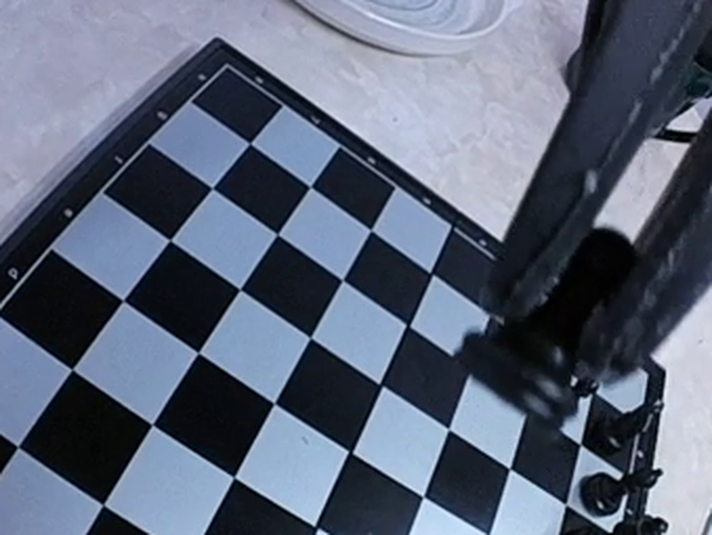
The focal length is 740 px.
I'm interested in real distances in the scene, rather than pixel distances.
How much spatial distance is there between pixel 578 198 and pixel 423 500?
0.682 feet

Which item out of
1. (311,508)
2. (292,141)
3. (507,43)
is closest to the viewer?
(311,508)

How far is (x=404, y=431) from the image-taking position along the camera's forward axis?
0.27 metres

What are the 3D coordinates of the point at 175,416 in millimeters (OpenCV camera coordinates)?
(-59, 48, 235)

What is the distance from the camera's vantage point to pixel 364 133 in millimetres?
369

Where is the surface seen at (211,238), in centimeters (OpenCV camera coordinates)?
(-5.4, -1.1, 27.5)

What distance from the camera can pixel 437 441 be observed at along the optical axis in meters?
0.28

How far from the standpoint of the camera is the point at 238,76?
1.068 feet

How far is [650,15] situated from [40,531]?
20.5cm

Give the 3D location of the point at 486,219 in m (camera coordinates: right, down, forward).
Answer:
(0.067, -0.025, 0.380)

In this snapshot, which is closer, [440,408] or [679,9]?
[679,9]

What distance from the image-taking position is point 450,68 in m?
0.43

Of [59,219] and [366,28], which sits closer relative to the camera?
[59,219]

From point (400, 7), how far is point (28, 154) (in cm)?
24.3

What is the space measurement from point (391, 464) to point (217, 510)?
6.9 cm

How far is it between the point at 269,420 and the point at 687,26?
20.6 centimetres

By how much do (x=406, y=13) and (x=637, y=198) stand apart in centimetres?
19.3

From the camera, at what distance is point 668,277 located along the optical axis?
7.3cm

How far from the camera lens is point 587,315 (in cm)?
8.0

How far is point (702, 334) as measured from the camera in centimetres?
42.6

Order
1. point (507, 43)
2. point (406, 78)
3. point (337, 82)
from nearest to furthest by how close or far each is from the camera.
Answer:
point (337, 82) → point (406, 78) → point (507, 43)

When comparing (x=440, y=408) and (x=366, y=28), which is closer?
(x=440, y=408)

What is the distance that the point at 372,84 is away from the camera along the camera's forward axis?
15.42 inches
